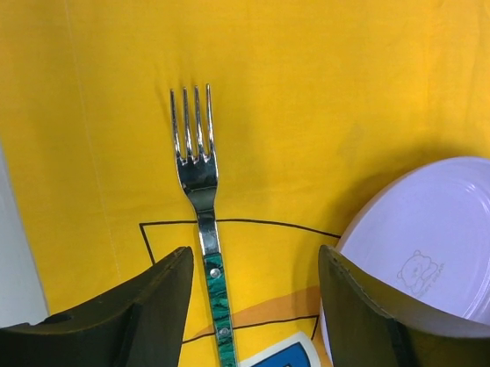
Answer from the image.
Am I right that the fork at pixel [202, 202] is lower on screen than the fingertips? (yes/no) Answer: no
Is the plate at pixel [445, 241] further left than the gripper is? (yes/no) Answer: no
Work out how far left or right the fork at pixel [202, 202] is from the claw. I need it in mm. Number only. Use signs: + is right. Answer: -32
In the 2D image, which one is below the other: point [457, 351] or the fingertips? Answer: point [457, 351]
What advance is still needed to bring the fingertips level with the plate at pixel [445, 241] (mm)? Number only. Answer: 78
